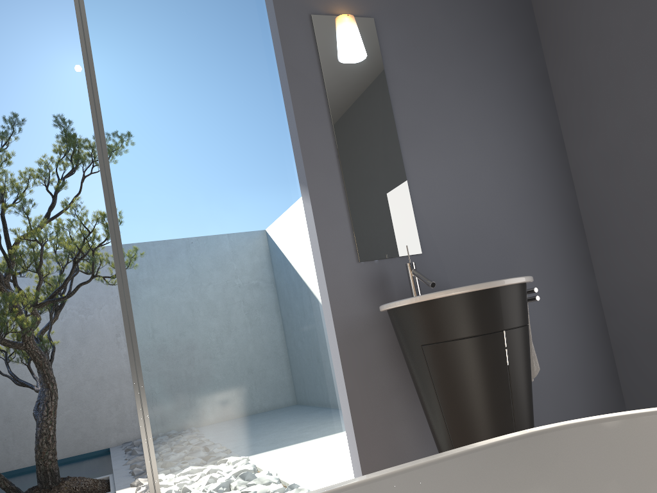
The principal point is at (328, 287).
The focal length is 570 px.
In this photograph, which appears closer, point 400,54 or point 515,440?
point 515,440

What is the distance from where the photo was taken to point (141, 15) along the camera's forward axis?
104 inches

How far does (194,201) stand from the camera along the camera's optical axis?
2.60m

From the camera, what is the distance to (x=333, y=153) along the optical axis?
2771 millimetres

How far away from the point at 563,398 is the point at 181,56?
262 centimetres

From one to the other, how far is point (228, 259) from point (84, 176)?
2.62 m

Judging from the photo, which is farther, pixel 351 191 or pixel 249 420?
pixel 351 191

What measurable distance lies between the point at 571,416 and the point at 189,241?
219 centimetres

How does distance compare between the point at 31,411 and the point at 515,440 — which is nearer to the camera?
the point at 515,440

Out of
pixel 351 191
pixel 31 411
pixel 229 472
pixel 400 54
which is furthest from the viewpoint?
pixel 31 411

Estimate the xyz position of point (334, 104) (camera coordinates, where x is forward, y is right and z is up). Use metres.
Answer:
(2.80, 0.03, 0.90)

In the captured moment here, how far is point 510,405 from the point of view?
2.17 metres

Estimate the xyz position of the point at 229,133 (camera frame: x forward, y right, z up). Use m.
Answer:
(2.71, -0.47, 0.73)

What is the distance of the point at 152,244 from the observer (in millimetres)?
2498

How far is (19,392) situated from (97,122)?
19.9ft

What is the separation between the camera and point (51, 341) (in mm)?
5121

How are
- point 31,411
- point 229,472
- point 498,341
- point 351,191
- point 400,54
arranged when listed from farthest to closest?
1. point 31,411
2. point 400,54
3. point 351,191
4. point 229,472
5. point 498,341

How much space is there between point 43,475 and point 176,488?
9.75ft

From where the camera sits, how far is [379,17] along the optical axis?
9.84ft

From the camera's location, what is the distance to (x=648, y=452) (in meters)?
1.02

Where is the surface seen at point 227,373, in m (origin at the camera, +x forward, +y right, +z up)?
(2.53, -0.45, -0.38)

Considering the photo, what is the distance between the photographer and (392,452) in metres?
2.64

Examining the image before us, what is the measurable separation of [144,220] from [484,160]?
71.5 inches
